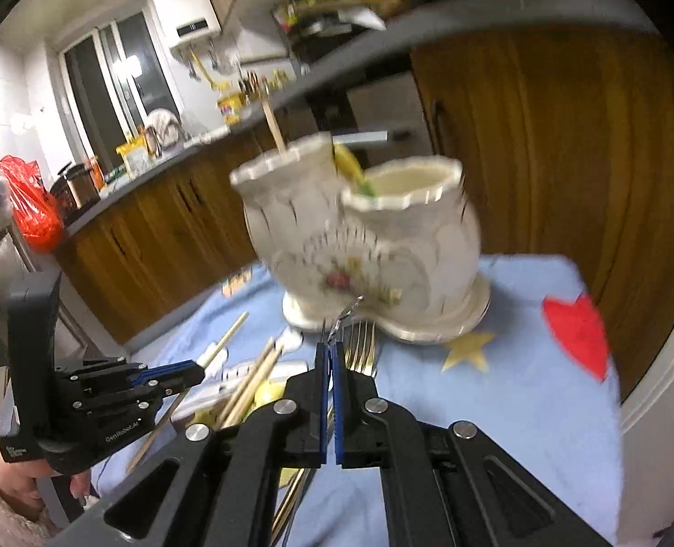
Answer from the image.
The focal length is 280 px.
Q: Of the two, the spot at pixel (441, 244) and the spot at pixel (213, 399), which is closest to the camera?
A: Of the two, the spot at pixel (441, 244) and the spot at pixel (213, 399), the one nearest the camera is the spot at pixel (441, 244).
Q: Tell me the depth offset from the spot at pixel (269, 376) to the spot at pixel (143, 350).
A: The extra depth of the spot at pixel (143, 350) over the spot at pixel (269, 376) is 103.0cm.
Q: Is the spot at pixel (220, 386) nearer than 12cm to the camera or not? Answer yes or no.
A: No.
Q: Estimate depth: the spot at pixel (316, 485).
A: The z-distance from the camera to the spot at pixel (316, 485) is 13.5cm.
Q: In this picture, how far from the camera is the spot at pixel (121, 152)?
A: Seen from the camera, the spot at pixel (121, 152) lies at a depth of 124.6cm.
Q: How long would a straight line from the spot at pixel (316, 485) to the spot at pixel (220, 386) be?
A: A straight line from the spot at pixel (316, 485) to the spot at pixel (220, 386) would be 13.8cm long.
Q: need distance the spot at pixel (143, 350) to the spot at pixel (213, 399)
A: The spot at pixel (143, 350) and the spot at pixel (213, 399) sit about 145.9cm from each other.
